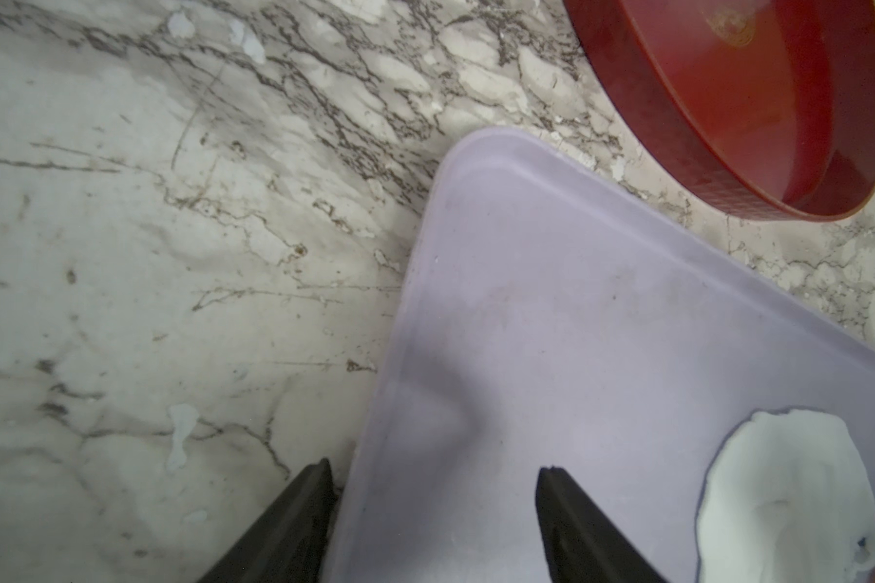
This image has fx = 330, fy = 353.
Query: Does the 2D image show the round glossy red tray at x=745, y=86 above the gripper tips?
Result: Yep.
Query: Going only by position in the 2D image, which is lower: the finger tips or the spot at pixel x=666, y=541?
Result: The spot at pixel x=666, y=541.
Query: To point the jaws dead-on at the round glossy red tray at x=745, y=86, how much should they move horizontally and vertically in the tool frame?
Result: 7.9 inches to the right and 4.2 inches up.
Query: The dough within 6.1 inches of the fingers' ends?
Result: Nope.
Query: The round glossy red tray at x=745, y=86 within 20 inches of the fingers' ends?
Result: Yep.
